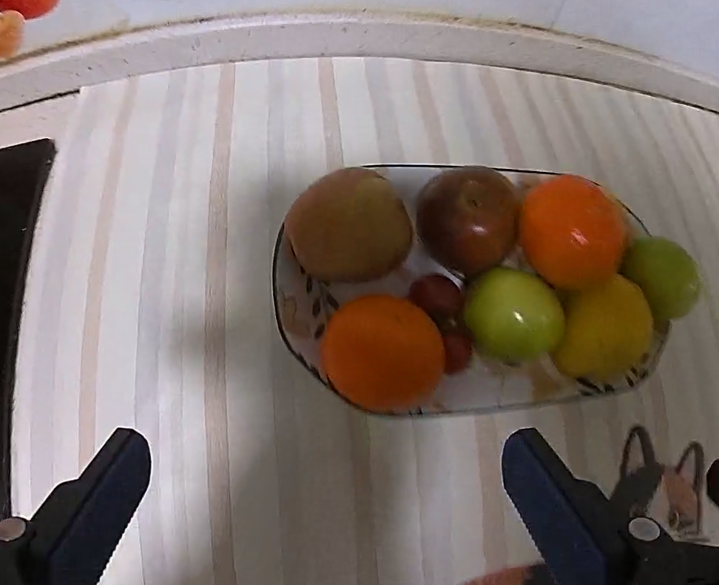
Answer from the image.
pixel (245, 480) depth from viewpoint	24 centimeters
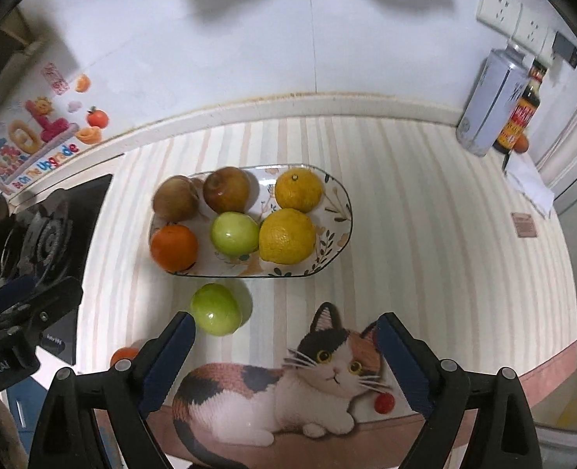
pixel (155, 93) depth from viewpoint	34 centimeters
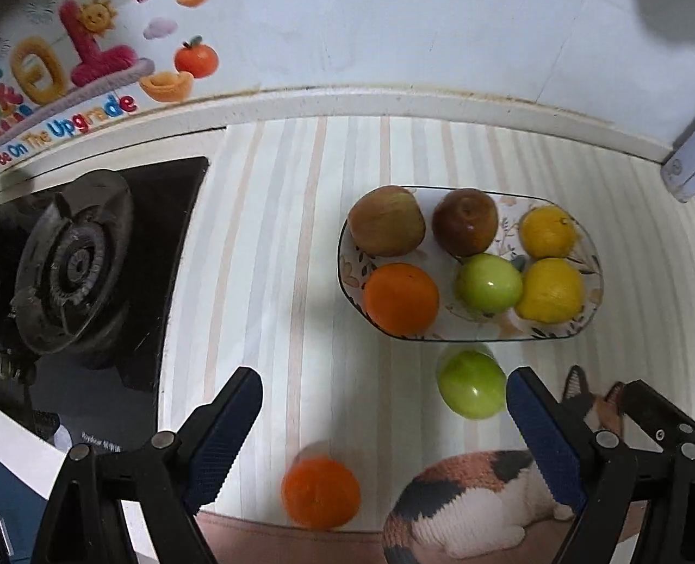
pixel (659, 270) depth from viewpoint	31 centimeters
